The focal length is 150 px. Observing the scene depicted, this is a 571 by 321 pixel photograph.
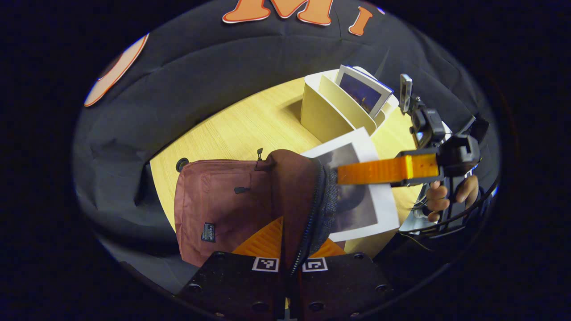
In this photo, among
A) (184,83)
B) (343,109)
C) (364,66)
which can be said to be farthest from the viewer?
(364,66)

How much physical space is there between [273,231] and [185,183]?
0.262 metres

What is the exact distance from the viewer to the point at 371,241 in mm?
307

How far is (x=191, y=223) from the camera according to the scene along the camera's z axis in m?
0.225

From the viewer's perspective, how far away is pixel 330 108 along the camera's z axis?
30.1 centimetres

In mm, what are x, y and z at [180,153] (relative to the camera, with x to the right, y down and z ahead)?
(-354, -37, 394)

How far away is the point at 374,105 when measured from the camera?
0.319m

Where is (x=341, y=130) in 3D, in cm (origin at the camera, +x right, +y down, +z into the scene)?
(14.2, -9.1, 32.7)

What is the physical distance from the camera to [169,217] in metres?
0.295

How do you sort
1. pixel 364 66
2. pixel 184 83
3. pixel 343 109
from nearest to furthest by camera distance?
pixel 184 83, pixel 343 109, pixel 364 66

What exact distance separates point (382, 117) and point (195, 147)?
0.612 m

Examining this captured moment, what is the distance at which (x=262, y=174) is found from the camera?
0.302 meters

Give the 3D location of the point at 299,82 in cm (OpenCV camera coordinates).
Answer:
(7.0, -42.1, 56.1)

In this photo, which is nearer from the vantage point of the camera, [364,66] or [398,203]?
[398,203]

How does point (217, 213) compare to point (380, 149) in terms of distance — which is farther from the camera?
point (380, 149)

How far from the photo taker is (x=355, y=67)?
0.389 metres

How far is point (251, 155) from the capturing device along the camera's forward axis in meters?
0.413

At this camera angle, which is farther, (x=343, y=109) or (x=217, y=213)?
(x=343, y=109)

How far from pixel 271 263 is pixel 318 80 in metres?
0.450

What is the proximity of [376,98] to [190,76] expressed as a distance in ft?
1.539

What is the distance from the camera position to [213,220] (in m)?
0.244

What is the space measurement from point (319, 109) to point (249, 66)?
232mm

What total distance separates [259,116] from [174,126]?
0.981ft
